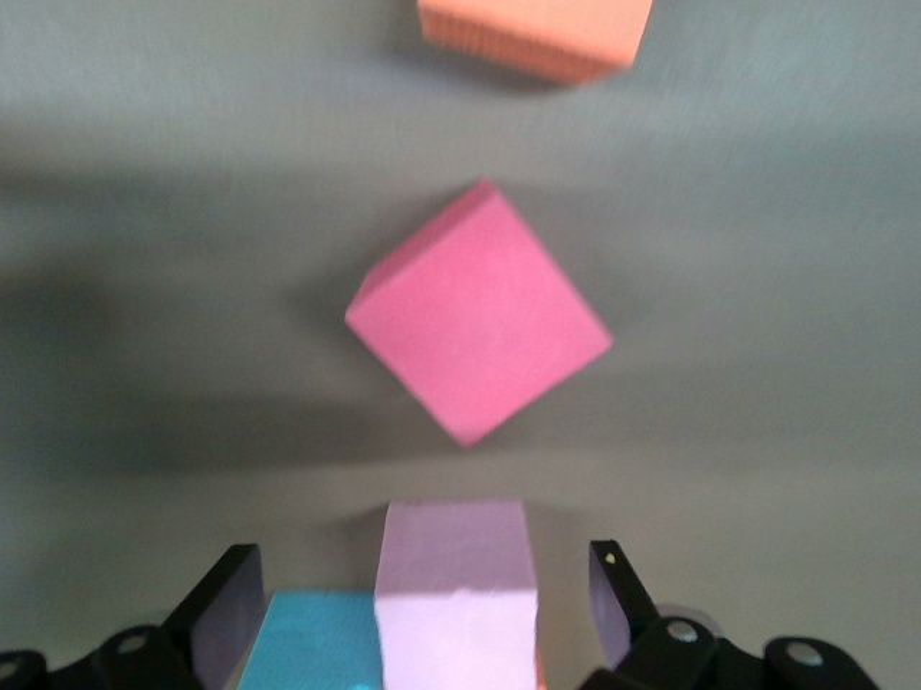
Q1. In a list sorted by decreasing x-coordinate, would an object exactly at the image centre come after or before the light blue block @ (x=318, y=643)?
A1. before

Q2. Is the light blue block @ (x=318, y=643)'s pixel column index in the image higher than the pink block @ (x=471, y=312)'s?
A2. no

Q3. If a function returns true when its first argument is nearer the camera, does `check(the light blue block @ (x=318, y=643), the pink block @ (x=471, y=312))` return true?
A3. no

